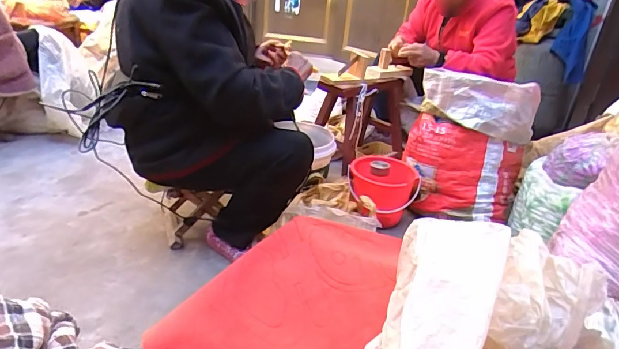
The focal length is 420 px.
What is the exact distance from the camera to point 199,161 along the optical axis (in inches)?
40.31

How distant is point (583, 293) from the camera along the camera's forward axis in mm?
617

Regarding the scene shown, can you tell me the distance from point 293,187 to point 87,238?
2.095 ft

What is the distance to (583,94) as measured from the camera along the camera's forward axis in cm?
226.2

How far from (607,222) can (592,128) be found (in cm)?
69.2

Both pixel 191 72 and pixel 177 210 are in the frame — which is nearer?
pixel 191 72

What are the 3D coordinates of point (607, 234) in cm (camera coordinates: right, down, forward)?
(64.5, 13.0, 90.1)

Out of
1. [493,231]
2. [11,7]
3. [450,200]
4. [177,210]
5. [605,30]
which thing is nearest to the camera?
[493,231]

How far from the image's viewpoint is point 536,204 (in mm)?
1256

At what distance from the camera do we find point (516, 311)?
596 mm

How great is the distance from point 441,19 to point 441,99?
832 millimetres

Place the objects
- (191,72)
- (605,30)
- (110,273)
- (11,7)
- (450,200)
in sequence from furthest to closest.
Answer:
(605,30)
(11,7)
(450,200)
(110,273)
(191,72)

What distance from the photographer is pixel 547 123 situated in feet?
7.416

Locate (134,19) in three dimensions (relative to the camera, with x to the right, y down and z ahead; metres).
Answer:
(-0.387, -0.343, 0.920)

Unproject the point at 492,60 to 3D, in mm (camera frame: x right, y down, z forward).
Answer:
(671, -417, 1526)

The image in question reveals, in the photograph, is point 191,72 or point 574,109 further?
point 574,109

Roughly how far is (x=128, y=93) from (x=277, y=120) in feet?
1.783

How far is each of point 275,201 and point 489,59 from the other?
0.974 m

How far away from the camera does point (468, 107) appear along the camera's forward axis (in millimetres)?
1350

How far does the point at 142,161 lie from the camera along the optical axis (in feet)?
3.421

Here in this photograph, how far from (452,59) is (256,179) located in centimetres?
96.4

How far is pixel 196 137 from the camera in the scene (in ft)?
3.247

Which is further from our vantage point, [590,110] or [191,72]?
[590,110]
